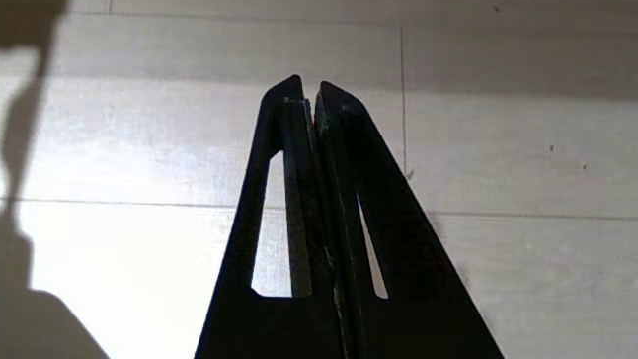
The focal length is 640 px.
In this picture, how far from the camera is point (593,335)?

approximately 66.9 cm

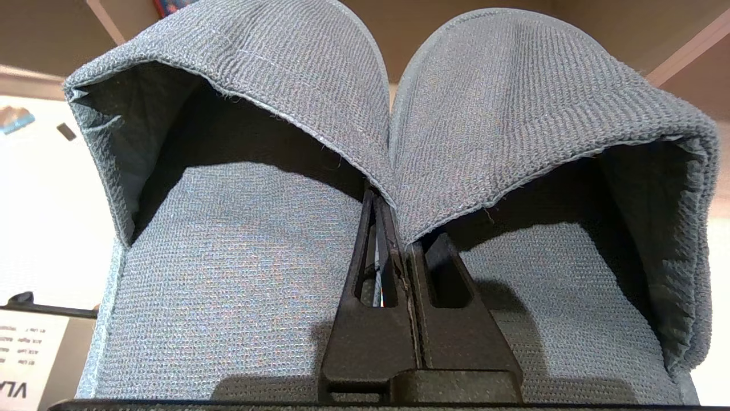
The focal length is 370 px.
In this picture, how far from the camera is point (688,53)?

approximately 50.4 cm

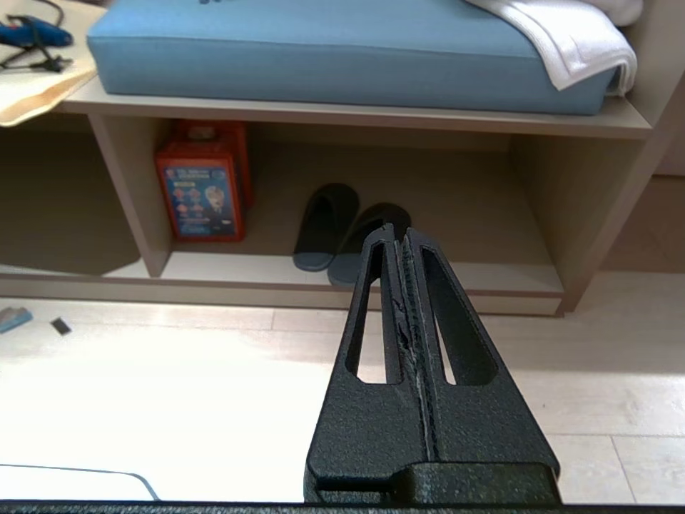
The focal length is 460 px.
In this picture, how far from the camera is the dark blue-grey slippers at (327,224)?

approximately 98.9 cm

